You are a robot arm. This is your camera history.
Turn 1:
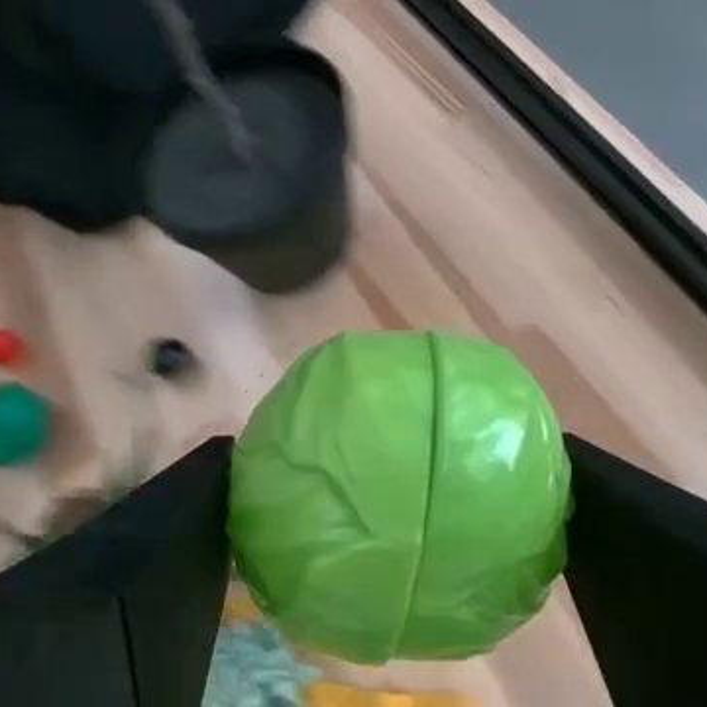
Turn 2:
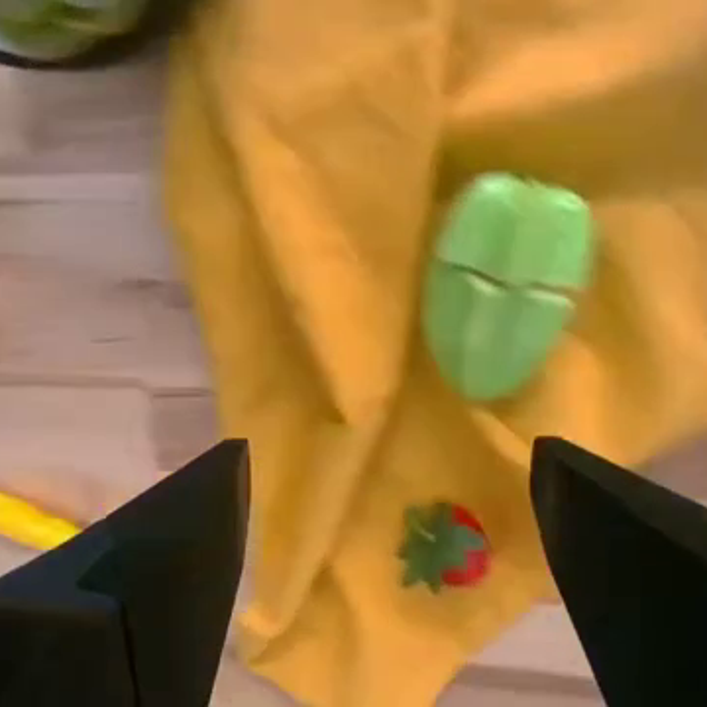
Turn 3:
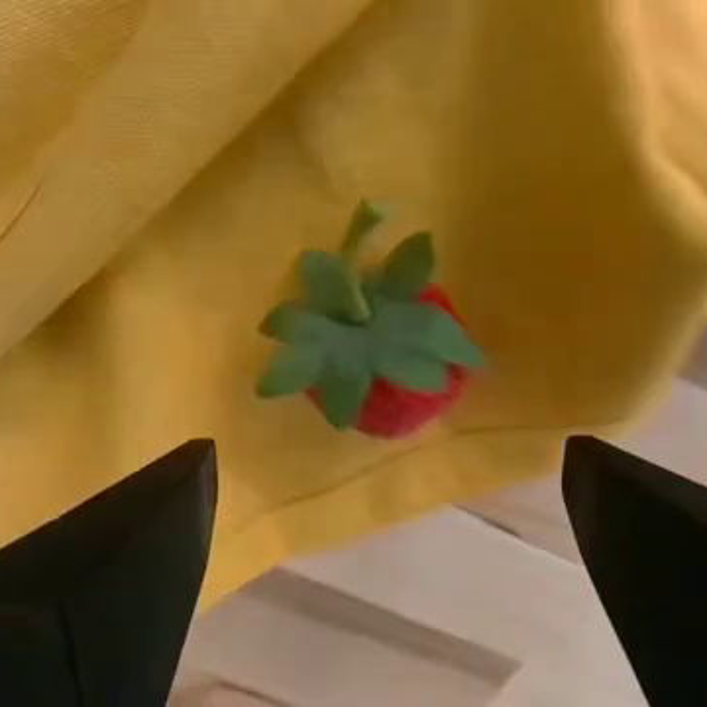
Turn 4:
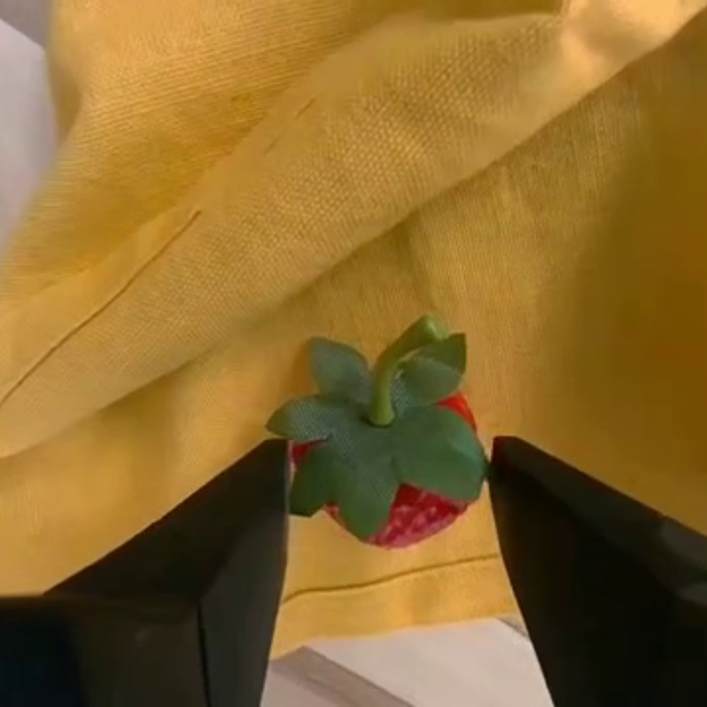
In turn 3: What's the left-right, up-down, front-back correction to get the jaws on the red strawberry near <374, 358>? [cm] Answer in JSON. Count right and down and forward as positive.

{"right_cm": -0.4, "down_cm": -1.5, "forward_cm": 1.0}

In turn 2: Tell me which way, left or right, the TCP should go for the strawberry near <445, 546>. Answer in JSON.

{"answer": "right"}

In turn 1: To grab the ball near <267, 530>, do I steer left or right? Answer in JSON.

{"answer": "left"}

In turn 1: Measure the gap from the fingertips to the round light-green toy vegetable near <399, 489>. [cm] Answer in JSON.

{"answer_cm": 2.6}

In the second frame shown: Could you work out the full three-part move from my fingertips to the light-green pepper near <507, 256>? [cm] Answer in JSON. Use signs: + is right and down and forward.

{"right_cm": 4.7, "down_cm": -1.1, "forward_cm": 11.9}

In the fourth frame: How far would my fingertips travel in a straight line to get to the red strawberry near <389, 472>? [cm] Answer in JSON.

{"answer_cm": 0.2}

